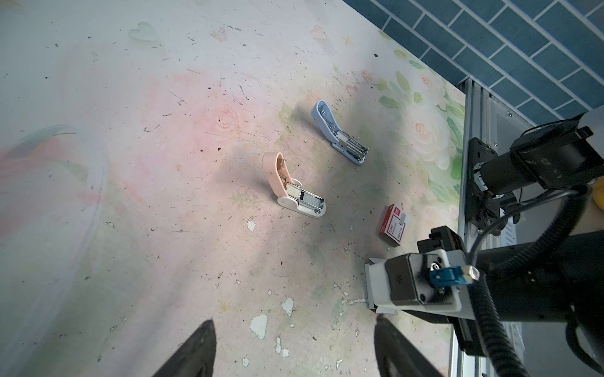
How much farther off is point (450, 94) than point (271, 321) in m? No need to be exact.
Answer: 0.27 m
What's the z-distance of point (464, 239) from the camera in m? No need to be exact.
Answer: 0.36 m
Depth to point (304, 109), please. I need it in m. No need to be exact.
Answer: 0.33 m
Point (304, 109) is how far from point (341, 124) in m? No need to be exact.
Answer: 0.07 m
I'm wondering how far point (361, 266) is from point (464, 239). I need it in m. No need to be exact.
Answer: 0.21 m
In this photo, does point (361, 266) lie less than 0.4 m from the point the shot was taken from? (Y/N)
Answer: Y
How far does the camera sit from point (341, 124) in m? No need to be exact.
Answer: 0.35 m
